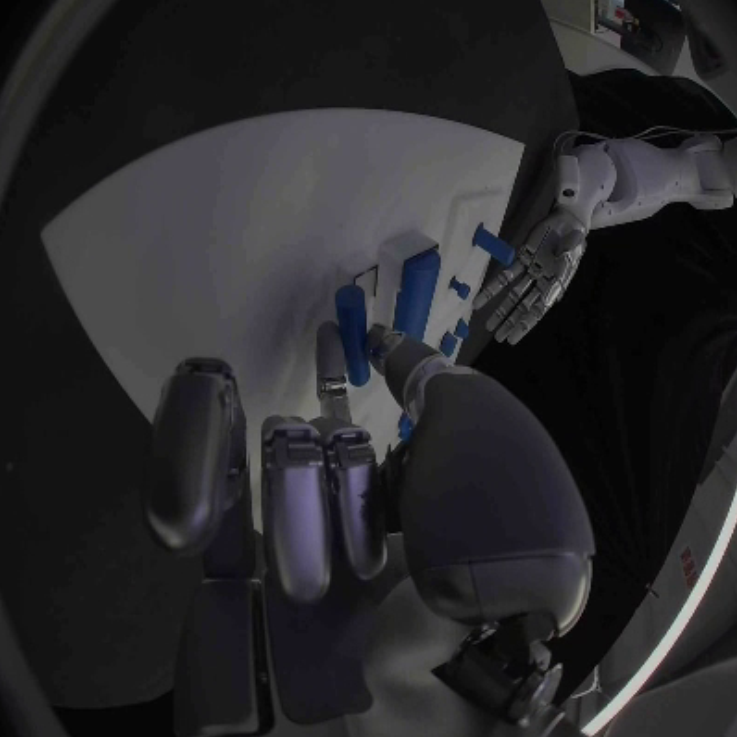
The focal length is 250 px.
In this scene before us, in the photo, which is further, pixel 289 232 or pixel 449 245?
pixel 449 245

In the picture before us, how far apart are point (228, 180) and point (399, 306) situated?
0.12 meters

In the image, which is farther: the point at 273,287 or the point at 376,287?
the point at 376,287

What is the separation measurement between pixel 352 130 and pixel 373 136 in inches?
0.52

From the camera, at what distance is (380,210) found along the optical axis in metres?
0.13

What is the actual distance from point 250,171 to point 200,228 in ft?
0.08

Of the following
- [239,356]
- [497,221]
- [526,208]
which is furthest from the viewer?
[526,208]

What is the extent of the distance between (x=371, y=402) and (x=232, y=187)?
7.79 inches

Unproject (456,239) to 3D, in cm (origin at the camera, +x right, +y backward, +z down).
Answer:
(7.9, -20.9, -9.6)

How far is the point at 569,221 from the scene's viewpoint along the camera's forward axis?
11.13 inches

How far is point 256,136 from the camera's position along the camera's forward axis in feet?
0.23

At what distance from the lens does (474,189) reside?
191 mm

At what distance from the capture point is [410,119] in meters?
0.11

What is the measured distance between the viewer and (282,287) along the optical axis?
113 mm

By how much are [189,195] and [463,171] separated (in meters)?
0.18

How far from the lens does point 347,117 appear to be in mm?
90

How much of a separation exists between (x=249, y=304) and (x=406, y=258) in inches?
3.48

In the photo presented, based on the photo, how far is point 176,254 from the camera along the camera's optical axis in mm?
71

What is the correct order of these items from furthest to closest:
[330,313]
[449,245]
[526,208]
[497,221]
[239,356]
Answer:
[526,208], [497,221], [449,245], [330,313], [239,356]

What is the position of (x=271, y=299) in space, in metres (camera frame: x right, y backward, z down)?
(-0.046, -0.112, -0.026)

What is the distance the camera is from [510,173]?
22.6 centimetres

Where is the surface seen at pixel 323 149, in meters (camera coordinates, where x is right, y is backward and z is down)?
(-0.020, -0.091, -0.075)

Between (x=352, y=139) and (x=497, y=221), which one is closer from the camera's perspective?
(x=352, y=139)
